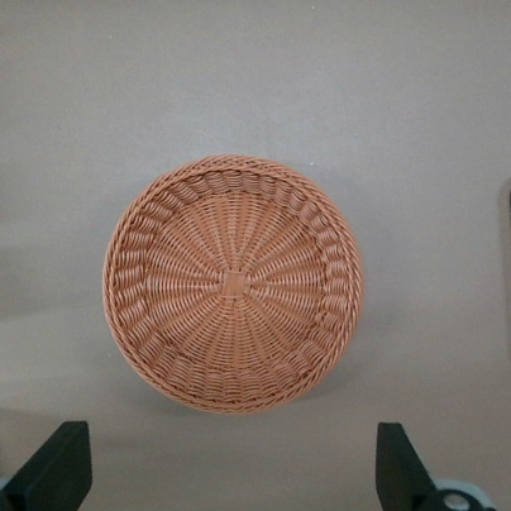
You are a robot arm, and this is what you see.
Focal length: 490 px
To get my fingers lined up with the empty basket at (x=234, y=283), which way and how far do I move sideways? Left 3.3 cm
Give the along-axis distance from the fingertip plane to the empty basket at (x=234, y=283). About 43.3 cm
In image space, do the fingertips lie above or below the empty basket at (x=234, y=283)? Below
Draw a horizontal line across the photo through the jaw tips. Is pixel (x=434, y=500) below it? Yes
